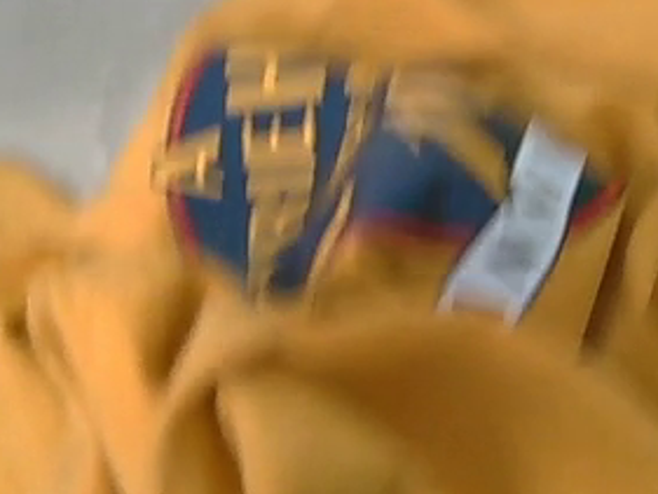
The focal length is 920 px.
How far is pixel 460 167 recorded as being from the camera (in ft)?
0.71

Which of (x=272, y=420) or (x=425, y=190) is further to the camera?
(x=425, y=190)

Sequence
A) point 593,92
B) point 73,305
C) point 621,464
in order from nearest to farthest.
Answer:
point 621,464 < point 73,305 < point 593,92

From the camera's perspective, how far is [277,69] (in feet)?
0.96

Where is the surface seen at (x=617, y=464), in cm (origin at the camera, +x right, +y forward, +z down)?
(5.2, 16.3, 3.9)

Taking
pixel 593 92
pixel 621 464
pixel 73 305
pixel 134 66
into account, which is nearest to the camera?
pixel 621 464

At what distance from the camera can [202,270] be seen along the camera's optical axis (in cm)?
20.1

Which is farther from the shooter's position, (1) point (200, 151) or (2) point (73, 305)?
(1) point (200, 151)

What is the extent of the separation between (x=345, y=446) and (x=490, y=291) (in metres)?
0.06

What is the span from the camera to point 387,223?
20.1cm

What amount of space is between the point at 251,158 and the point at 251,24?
8.2 cm

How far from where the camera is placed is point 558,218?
0.22 meters

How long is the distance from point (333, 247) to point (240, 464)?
0.168ft

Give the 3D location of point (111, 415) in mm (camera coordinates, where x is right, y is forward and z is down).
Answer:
(-44, 191, 34)

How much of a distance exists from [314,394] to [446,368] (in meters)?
0.03

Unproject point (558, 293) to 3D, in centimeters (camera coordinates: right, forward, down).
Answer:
(5.4, 21.5, 1.1)

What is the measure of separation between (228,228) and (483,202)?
3.67 inches

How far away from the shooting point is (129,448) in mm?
187

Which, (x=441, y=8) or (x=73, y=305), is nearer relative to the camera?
(x=73, y=305)

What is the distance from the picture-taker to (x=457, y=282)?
208 millimetres

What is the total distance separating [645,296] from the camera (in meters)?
0.22

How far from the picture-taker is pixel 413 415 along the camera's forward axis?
17.4 cm

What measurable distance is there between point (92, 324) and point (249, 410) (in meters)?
0.04
